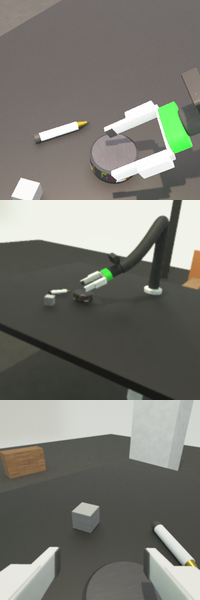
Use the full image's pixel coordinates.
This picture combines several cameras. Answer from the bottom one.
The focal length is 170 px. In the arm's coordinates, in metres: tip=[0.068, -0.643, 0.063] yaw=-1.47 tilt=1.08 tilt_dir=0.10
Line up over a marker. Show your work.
Marker: pixel (173, 545)
Going straight down, the gripper lands at: (101, 584)
Error right in the image ≈ 0.100 m
Error up in the image ≈ 0.075 m
Image right, in the arm's axes = (cos(yaw), sin(yaw)) = (cos(-1.47), sin(-1.47)) = (0.101, -0.995)
Image up, in the arm's axes = (-sin(yaw), cos(yaw)) = (0.995, 0.101)
Move = error right * image right + error up * image up = 0.100 * (0.101, -0.995) + 0.075 * (0.995, 0.101) = (0.085, -0.092) m
Target = tip + move = (0.068, -0.643) + (0.085, -0.092) = (0.153, -0.735) m
Length of the move = sqrt(0.085^2 + (-0.092)^2) = 0.125 m
Lined up to begin with (within 0.02 m)? 0.125 >= 0.02, so no
